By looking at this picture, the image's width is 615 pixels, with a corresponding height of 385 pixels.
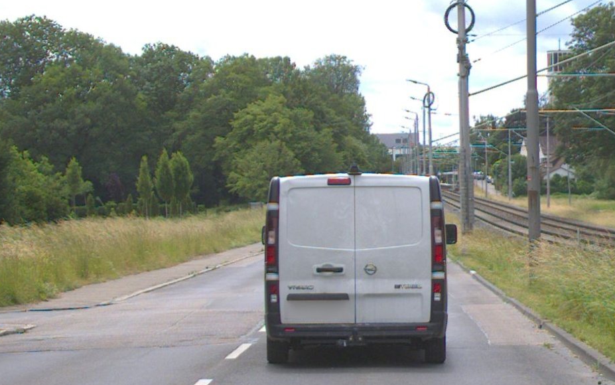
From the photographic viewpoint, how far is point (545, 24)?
133 feet

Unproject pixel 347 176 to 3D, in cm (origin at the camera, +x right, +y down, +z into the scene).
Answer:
(39, -16, 2223)

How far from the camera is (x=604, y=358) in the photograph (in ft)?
77.3

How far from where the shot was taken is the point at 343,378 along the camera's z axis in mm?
21442

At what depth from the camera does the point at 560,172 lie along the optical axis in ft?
133

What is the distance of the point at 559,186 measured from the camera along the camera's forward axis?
4058 cm

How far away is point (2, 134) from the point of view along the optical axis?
73892mm

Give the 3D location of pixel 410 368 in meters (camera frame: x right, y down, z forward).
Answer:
(1.04, 1.76, 22.80)

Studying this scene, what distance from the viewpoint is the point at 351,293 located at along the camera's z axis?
21917 mm

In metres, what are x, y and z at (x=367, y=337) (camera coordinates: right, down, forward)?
(0.57, 1.38, 21.79)

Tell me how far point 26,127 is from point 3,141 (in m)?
1.09

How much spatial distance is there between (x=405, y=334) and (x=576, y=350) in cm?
442

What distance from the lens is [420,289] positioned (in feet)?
71.9

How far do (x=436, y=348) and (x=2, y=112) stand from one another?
5307 centimetres

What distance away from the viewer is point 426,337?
2182cm

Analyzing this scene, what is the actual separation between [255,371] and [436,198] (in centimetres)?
251
